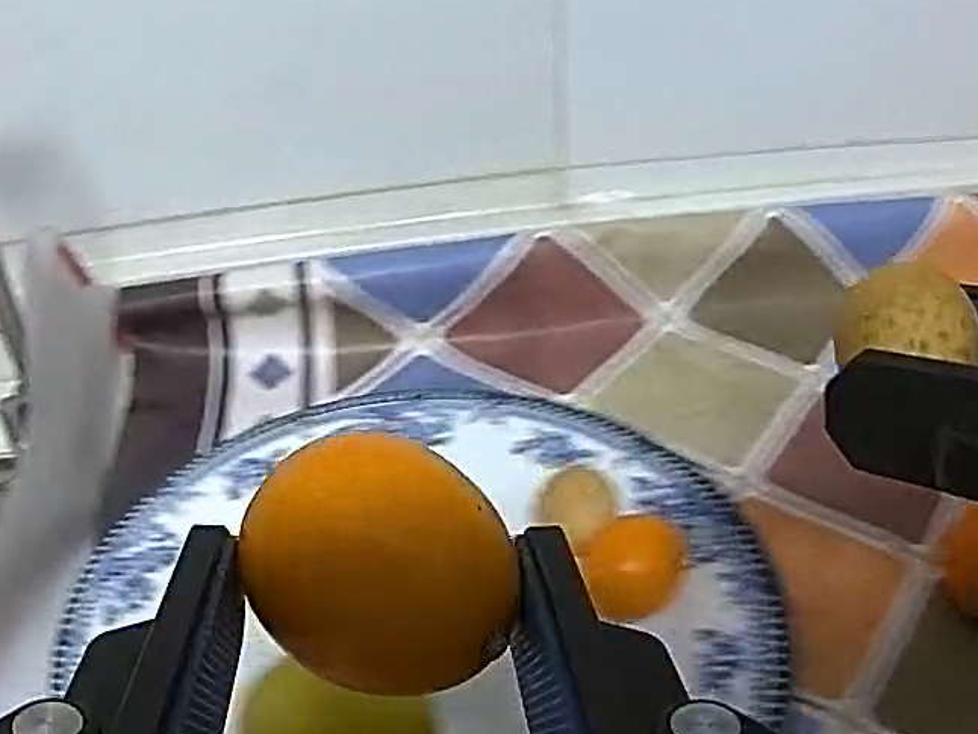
When pixel columns are numbered from the left, which object has the smaller column index, the small smooth orange citrus fruit at pixel column 632, row 568 or the round orange fruit at pixel column 380, row 568?
the round orange fruit

Which sits closer to the frame's left border: the round orange fruit at pixel column 380, row 568 or the small smooth orange citrus fruit at pixel column 632, row 568?
the round orange fruit

If someone denied that the small smooth orange citrus fruit at pixel column 632, row 568 is nearer the camera than the round orange fruit at pixel column 380, row 568, would they be right or wrong?
right

